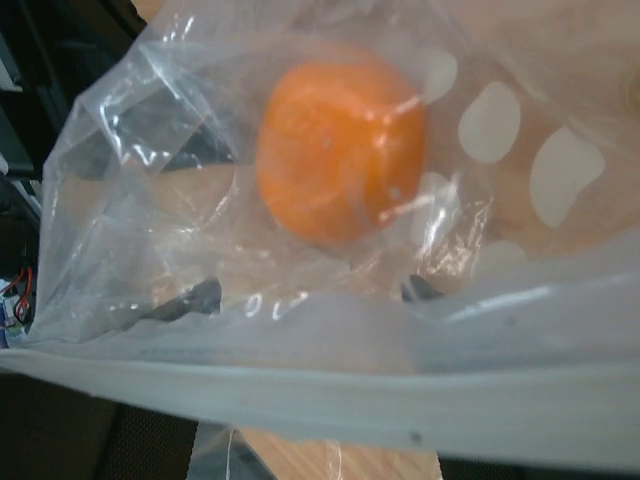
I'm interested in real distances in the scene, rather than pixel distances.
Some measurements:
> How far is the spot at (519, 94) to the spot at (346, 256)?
109 millimeters
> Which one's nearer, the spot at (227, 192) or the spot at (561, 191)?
The spot at (561, 191)
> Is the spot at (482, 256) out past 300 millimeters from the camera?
No
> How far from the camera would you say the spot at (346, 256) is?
197 millimeters
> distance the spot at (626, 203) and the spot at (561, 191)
23 millimeters
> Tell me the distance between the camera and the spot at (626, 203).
153 millimeters
